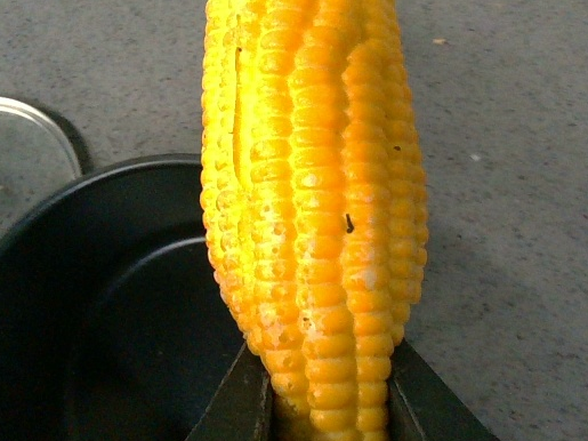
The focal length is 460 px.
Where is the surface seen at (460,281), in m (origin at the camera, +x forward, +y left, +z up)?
(0.235, -0.085, -0.031)

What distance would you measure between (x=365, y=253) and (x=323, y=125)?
2.3 cm

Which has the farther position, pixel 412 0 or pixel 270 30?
pixel 412 0

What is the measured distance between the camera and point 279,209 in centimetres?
7.7

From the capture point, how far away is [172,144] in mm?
275

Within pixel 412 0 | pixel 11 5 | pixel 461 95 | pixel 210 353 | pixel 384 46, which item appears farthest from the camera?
pixel 11 5

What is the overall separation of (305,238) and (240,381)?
0.026m

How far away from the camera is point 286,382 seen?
0.244 feet

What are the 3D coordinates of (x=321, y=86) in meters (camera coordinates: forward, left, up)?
(0.079, -0.005, 0.023)

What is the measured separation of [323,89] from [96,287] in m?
0.195

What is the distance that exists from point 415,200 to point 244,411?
4.9cm

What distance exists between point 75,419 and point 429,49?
28.6 centimetres

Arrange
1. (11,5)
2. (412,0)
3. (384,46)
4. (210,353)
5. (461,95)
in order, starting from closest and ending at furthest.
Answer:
(384,46)
(210,353)
(461,95)
(412,0)
(11,5)

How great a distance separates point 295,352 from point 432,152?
0.690 ft

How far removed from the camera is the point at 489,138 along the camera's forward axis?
261mm

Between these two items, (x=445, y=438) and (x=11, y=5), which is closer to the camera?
(x=445, y=438)

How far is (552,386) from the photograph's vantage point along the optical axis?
21.6 centimetres

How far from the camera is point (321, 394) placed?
0.073 metres

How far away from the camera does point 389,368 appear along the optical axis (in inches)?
3.09

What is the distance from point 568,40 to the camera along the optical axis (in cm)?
28.1

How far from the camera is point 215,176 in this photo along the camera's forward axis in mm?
88

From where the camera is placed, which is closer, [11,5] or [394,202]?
[394,202]

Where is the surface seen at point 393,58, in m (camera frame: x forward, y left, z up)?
(0.089, -0.019, 0.031)
